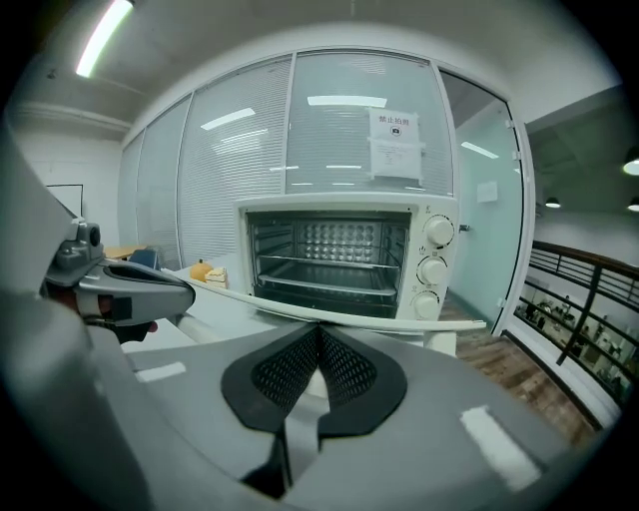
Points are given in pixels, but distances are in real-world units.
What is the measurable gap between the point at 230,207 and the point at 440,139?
58.09 inches

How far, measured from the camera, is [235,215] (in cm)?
28.7

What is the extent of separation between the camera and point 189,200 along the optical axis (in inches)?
39.00

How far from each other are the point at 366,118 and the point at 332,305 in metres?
1.03

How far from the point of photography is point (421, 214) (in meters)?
0.20

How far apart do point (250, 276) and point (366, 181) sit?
79.1cm

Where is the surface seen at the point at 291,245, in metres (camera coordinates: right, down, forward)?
(-0.097, -0.021, 0.500)

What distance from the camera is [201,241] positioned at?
1042mm

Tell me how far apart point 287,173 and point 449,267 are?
3.038 ft

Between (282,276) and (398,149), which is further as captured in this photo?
(398,149)

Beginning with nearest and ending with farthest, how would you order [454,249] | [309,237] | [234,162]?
[454,249] < [309,237] < [234,162]

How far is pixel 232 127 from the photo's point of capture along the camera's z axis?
82.6 cm

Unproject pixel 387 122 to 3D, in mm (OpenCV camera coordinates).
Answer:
(407, -772, 691)

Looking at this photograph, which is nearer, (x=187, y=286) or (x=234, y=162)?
(x=187, y=286)

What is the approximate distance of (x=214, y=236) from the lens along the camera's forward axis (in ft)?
3.32

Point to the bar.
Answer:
[340, 311]

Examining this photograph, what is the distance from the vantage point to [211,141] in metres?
0.87

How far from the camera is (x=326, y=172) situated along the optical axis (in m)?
0.82
